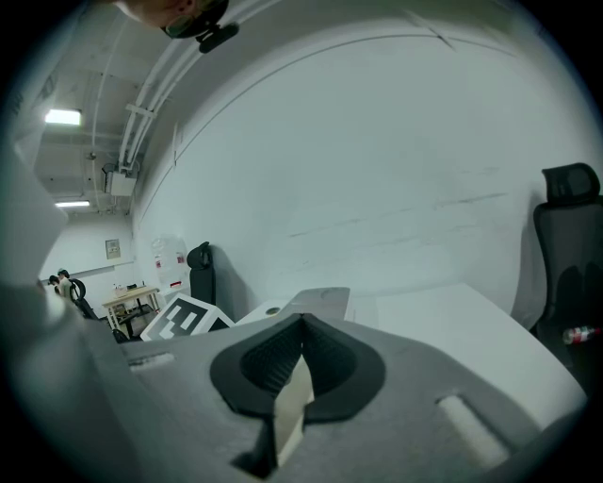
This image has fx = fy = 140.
The depth of the spot at pixel (x=368, y=227) is 515 millimeters.
The spot at pixel (x=174, y=234) appears at a camera distance of 1140 millimeters.
Measured in 3D, the distance from the spot at pixel (x=354, y=117) to the spot at pixel (x=174, y=234) is 1710 millimeters.
